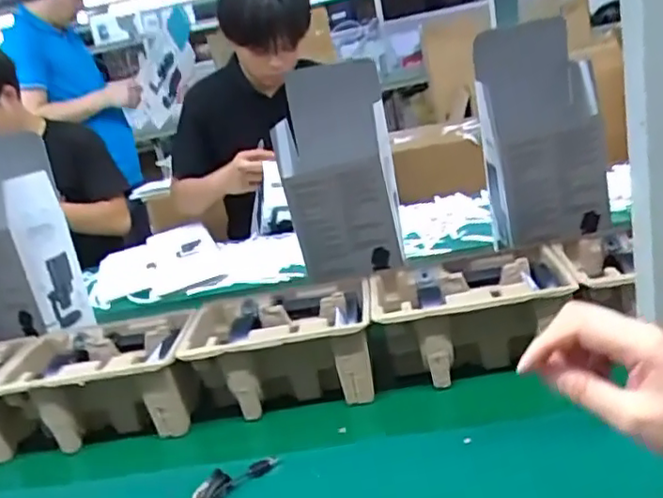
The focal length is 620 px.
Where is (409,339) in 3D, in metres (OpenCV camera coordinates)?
(0.090, 0.104, 0.715)

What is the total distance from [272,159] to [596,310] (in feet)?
3.60

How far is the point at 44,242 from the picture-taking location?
1074mm

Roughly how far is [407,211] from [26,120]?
1.18 meters

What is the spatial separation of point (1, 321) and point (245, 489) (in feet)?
2.29

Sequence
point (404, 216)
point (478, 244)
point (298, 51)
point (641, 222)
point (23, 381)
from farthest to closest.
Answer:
point (298, 51), point (404, 216), point (478, 244), point (23, 381), point (641, 222)

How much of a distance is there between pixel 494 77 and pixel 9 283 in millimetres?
831

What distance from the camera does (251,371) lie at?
72.8 cm

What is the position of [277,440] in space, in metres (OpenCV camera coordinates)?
(-0.060, 0.214, 0.697)

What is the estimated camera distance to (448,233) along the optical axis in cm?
115.4

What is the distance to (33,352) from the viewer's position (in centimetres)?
82.1

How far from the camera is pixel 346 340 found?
696 millimetres

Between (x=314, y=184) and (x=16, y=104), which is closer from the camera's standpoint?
(x=314, y=184)

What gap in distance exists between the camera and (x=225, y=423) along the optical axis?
75.2 cm

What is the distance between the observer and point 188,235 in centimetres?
159.3

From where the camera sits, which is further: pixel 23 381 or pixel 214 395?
pixel 214 395

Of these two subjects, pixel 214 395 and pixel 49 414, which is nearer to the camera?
pixel 49 414

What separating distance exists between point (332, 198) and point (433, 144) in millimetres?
1003

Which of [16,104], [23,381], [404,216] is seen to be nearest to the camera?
[23,381]

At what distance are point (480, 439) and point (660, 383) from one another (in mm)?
305

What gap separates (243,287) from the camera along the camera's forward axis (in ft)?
3.76

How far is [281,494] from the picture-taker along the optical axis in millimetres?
608

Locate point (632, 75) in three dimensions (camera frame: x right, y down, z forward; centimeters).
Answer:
(23.3, -13.4, 48.3)
